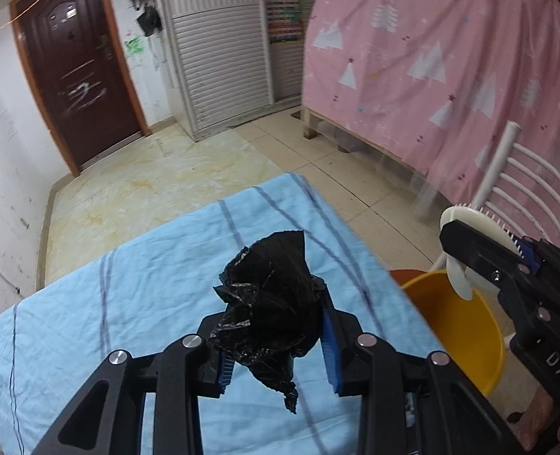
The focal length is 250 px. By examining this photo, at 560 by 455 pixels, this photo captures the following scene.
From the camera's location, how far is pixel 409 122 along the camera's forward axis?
102.4 centimetres

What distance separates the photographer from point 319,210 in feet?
0.886

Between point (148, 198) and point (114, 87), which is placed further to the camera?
point (114, 87)

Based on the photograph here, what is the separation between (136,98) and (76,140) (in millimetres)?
708

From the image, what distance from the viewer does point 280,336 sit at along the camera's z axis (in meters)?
0.087

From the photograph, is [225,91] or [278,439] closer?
[278,439]

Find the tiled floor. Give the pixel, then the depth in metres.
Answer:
(156, 175), 1.611 metres

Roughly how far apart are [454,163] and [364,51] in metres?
0.725

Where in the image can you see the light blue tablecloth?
[116,305]

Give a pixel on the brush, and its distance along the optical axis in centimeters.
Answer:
(479,222), 9.4 centimeters

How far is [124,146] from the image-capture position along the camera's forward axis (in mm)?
1994

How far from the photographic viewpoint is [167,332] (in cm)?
19.2

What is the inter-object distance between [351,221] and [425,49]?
0.975m

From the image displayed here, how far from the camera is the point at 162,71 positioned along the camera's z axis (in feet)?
5.279

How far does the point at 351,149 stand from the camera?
1.452 m

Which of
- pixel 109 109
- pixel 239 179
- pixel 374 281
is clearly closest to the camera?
pixel 374 281

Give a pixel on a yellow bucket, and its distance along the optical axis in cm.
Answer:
(456, 330), 34.2 cm

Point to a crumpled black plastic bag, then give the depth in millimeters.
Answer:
(272, 302), 86 millimeters

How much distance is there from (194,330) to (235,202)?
14.9 cm

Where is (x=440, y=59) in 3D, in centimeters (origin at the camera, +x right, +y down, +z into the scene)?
(72.2, -76.1, 75.2)

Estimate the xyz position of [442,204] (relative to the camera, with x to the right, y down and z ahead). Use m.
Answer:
(0.822, -0.119, 1.066)

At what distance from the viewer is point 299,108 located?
6.918 ft

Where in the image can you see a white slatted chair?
(521,200)
